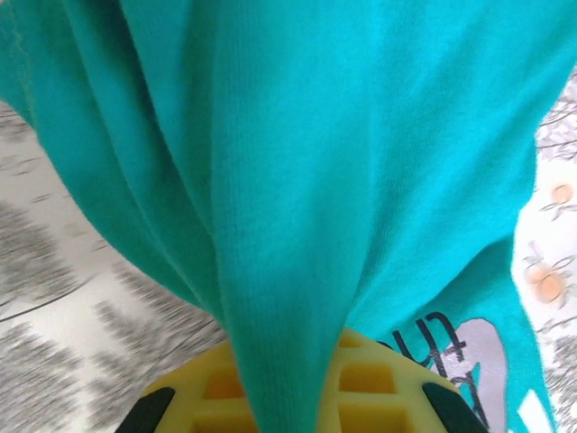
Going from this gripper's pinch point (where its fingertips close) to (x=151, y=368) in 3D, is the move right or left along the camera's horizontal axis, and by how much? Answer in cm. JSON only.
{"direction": "left", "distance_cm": 6.1}

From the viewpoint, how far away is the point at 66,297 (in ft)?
0.471

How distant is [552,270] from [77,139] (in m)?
0.194

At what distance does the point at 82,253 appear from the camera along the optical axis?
143 mm

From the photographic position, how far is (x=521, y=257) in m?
0.156

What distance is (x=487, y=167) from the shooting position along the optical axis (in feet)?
0.380

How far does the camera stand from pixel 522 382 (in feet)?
0.385

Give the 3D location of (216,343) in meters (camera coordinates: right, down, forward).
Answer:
(-0.032, 0.053, 0.148)

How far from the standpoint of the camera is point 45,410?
0.475 feet

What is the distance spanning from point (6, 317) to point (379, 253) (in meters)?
0.151

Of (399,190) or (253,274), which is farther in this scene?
(399,190)

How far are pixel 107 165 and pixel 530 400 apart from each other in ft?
0.509

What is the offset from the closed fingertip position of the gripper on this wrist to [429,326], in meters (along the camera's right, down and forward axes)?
(0.042, 0.000, 0.016)

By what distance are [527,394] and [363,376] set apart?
0.085 m

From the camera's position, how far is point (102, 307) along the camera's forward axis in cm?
14.5

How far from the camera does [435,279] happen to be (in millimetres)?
110

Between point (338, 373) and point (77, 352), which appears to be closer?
point (338, 373)

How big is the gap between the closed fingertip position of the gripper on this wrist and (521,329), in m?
0.084

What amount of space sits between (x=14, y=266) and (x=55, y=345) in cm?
3.6

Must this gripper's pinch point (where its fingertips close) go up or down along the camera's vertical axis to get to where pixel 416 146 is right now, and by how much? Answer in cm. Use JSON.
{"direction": "up", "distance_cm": 5.5}

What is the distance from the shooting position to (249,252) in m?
0.058

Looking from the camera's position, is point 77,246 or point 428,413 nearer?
point 428,413

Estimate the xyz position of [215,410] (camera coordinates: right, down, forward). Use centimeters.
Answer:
(-1.3, 3.3, 5.9)

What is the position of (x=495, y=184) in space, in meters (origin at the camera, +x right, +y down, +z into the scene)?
(0.069, -0.011, 0.117)

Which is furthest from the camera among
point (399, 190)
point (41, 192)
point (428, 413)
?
point (41, 192)

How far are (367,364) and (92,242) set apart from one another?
123 mm

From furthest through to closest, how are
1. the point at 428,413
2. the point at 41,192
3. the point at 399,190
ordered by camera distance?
the point at 41,192 > the point at 399,190 > the point at 428,413
